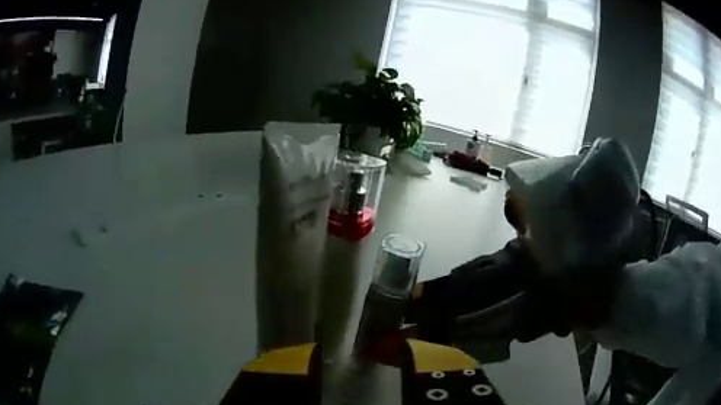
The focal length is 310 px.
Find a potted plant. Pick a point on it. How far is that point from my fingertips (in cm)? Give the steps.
Where the fingertips would meet: pixel (358, 321), depth: about 12.4 cm
Potted plant: pixel (377, 108), depth: about 95.6 cm
Forward = object depth - fingertip depth = 95.6 - 12.4 = 83.2 cm
Right of the fingertips: about 4.3 cm
Down from the fingertips: about -35.8 cm
Straight-line distance = sqrt(forward^2 + right^2 + down^2) = sqrt(83.2^2 + 4.3^2 + (-35.8)^2) = 90.7 cm
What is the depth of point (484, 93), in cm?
220.4
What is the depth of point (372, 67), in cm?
100.3
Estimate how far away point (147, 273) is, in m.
0.27
